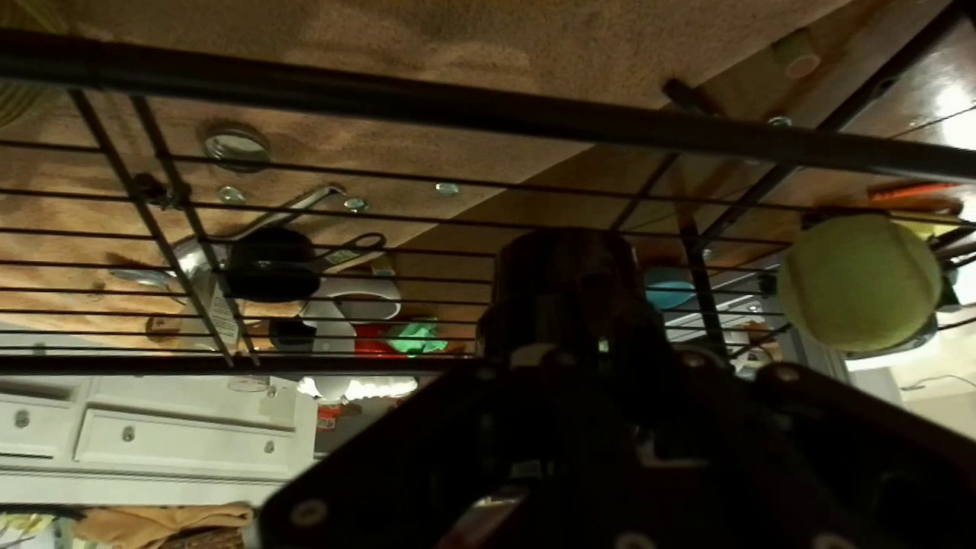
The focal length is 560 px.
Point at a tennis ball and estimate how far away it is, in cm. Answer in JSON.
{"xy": [861, 283], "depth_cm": 24.4}
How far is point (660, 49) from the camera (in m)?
0.34
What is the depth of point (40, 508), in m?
1.44
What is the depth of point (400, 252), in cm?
55.2
